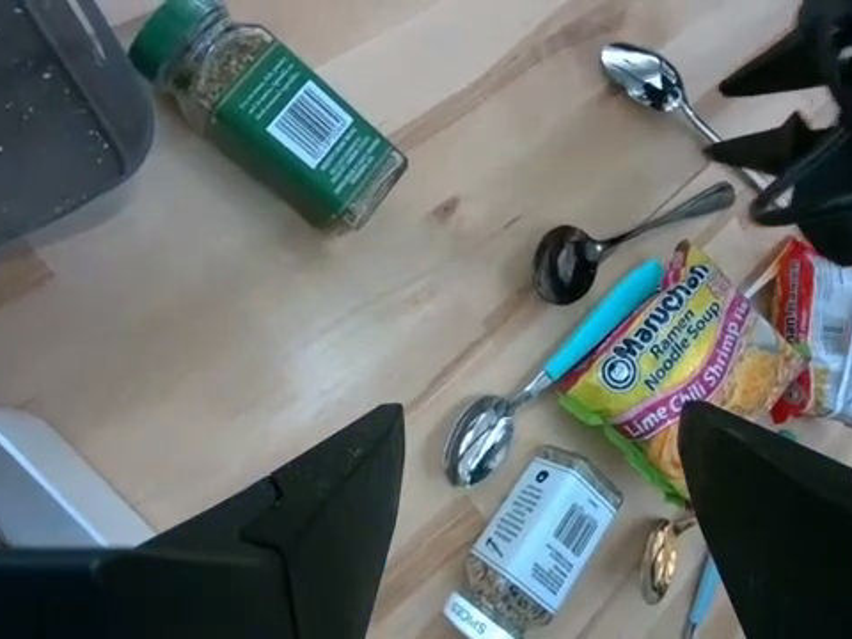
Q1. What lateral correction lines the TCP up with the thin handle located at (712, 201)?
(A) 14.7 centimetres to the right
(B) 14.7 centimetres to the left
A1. A

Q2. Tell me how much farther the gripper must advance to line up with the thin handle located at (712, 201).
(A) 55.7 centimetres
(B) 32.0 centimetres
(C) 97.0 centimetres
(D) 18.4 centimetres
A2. B

